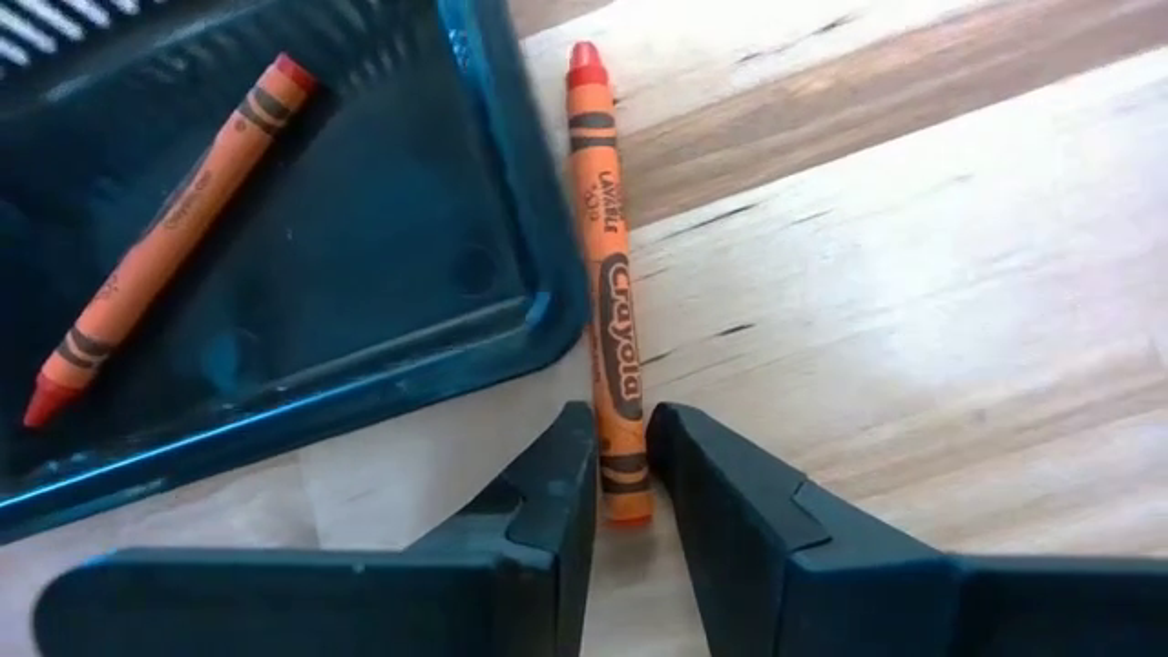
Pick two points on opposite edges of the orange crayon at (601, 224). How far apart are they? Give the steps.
Physical size ≈ 8.4 cm
Edges: (583, 42), (631, 527)
Size in the image = √((631 - 583)² + (527 - 42)²) = 487 px
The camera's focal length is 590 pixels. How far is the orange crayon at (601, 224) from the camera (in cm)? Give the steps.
Distance from the camera = focal length · physical size / size in the image = 590 · 8.4 / 487 = 10.2 cm
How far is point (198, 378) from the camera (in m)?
0.115
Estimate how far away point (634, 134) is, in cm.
10.3
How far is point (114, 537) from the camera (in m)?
0.117
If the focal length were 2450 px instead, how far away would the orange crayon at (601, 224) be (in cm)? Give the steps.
Distance from the camera = focal length · physical size / size in the image = 2450 · 8.4 / 487 = 42.3 cm
